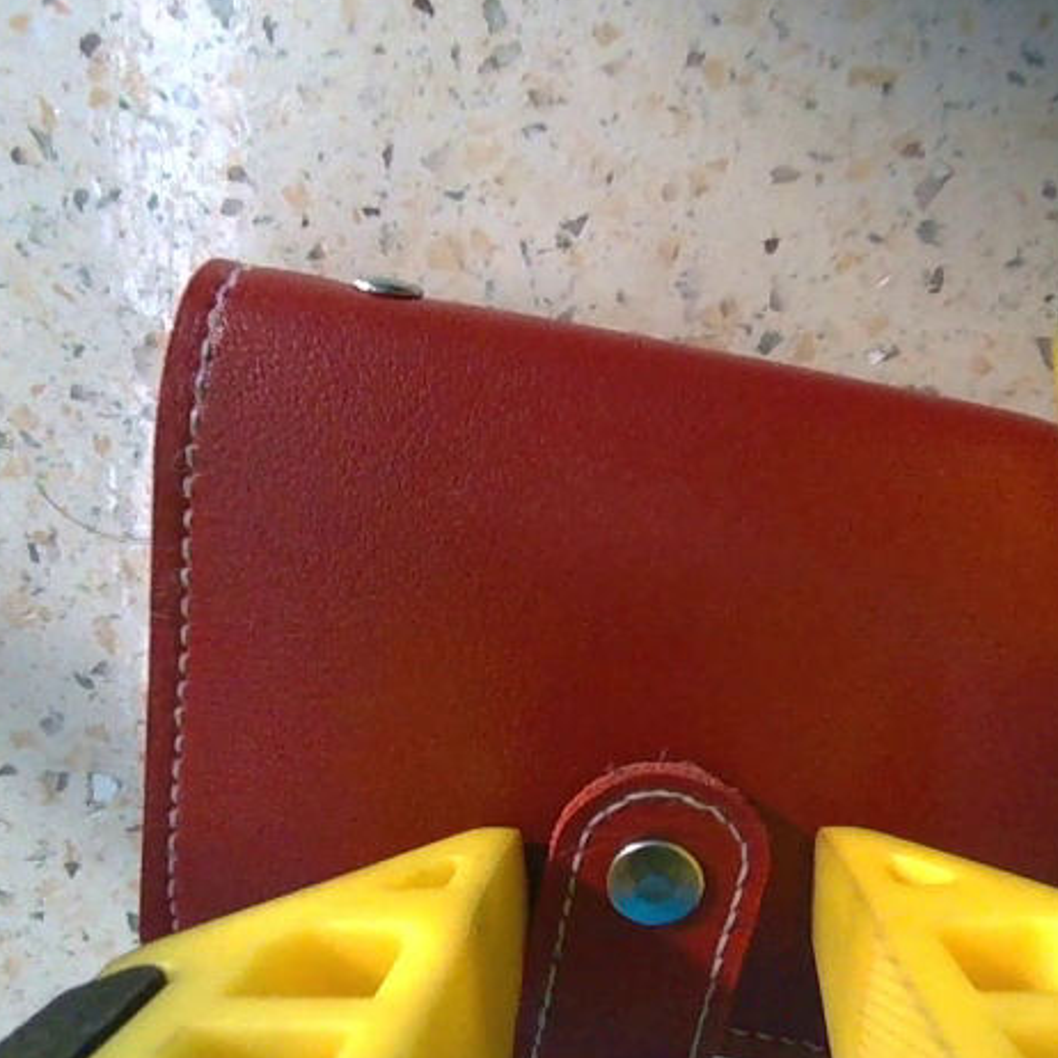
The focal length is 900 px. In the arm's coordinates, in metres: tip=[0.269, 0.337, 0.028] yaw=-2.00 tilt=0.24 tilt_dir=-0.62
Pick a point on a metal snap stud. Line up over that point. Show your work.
Metal snap stud: at (658, 885)
Spot straight below the gripper: (667, 873)
Offset right in the image ≈ -0.001 m
Offset up in the image ≈ 0.003 m
Image right, in the arm's axes = (cos(yaw), sin(yaw)) = (cos(-2.00), sin(-2.00)) = (-0.416, -0.909)
Image up, in the arm's axes = (-sin(yaw), cos(yaw)) = (0.909, -0.416)
Move = offset right · image right + offset up · image up = -0.001 · (-0.416, -0.909) + 0.003 · (0.909, -0.416) = (0.003, 0.000) m
New position = tip + move = (0.269, 0.337) + (0.003, 0.000) = (0.272, 0.337) m
Distance to move = √(0.003² + 0.000²) = 0.003 m
Lined up before the move (within 0.02 m)? 0.003 < 0.02, so yes
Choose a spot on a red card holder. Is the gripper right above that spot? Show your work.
Red card holder: at (484, 559)
Spot straight below the gripper: (667, 873)
Offset right in the image ≈ -0.017 m
Offset up in the image ≈ 0.035 m
Image right, in the arm's axes = (cos(yaw), sin(yaw)) = (cos(-2.00), sin(-2.00)) = (-0.416, -0.909)
Image up, in the arm's axes = (-sin(yaw), cos(yaw)) = (0.909, -0.416)
Move = offset right · image right + offset up · image up = -0.017 · (-0.416, -0.909) + 0.035 · (0.909, -0.416) = (0.039, 0.001) m
New position = tip + move = (0.269, 0.337) + (0.039, 0.001) = (0.308, 0.338) m
Distance to move = √(0.039² + 0.001²) = 0.039 m
Lined up (within 0.02 m)? 0.039 ≥ 0.02, so no
